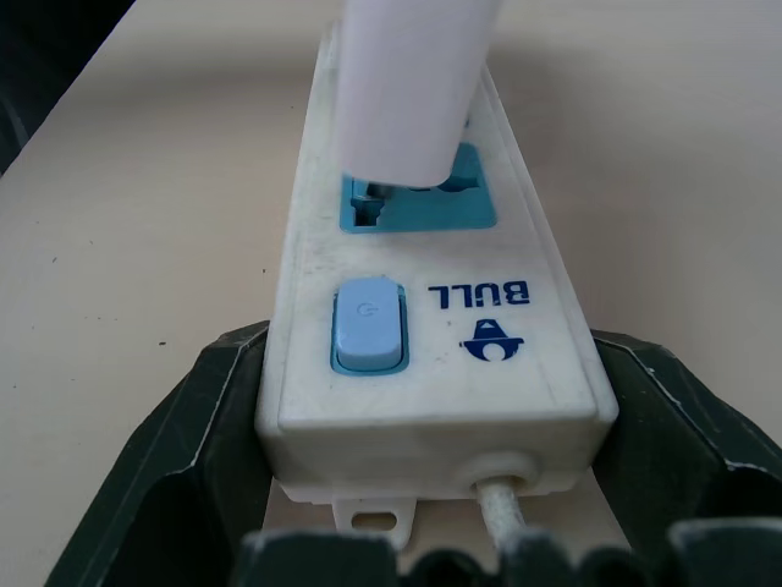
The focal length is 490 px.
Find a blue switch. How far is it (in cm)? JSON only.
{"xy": [368, 314], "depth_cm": 7.9}
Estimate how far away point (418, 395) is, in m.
0.072
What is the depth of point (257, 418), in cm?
7.1
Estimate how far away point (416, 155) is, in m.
0.079
